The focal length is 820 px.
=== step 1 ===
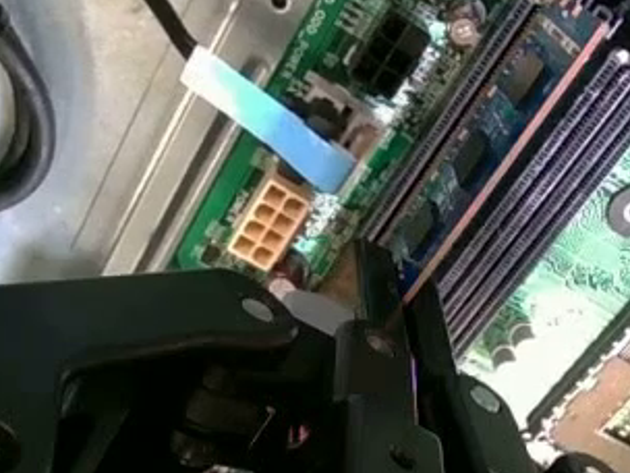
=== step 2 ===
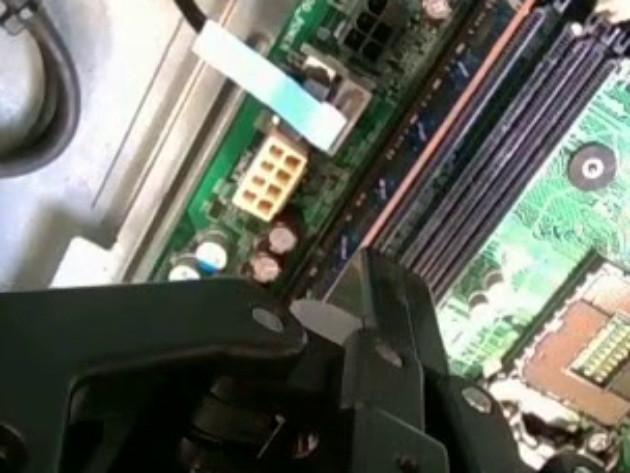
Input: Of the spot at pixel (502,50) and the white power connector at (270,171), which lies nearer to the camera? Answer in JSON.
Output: {"result": "spot at pixel (502,50)"}
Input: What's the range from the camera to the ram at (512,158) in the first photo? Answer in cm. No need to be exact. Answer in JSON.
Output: {"result_cm": 16}
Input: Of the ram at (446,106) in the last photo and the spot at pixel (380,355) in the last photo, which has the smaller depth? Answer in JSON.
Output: {"result": "spot at pixel (380,355) in the last photo"}
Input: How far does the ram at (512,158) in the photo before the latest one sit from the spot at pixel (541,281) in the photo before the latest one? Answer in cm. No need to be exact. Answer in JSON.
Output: {"result_cm": 3}
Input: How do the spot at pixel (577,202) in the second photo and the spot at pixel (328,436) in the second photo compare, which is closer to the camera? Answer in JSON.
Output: {"result": "spot at pixel (328,436) in the second photo"}
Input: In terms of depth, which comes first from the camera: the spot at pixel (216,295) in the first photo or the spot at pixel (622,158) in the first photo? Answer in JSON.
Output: {"result": "spot at pixel (216,295) in the first photo"}
